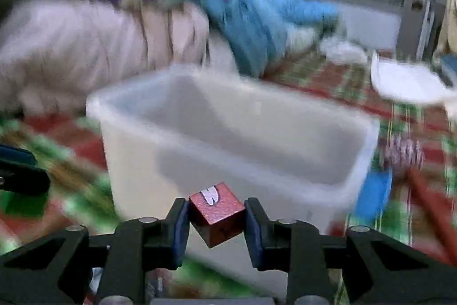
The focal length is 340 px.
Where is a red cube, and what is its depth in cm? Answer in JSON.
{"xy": [218, 213], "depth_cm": 13.1}
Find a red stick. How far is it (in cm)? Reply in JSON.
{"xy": [440, 226], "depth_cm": 36.3}
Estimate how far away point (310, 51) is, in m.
1.244
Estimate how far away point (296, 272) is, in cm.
6.9
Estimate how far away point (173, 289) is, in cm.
29.0
